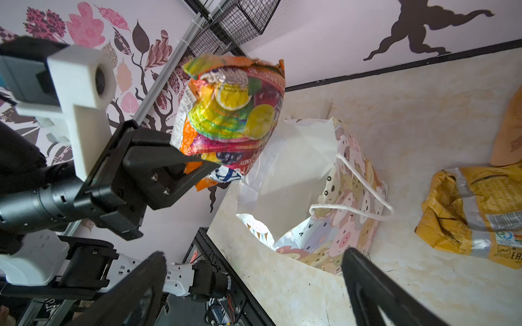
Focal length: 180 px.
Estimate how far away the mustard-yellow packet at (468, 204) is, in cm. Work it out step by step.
Physical size ≈ 14.6 cm
Edge pixels: (468, 166), (468, 254)
Apparent size = 254 − 166 = 88 px
Depth = focal length × physical size ÷ apparent size = 180 × 14.6 ÷ 88 = 29.9 cm
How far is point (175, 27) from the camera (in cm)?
69.0
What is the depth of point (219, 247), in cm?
69.1
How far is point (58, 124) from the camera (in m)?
0.134
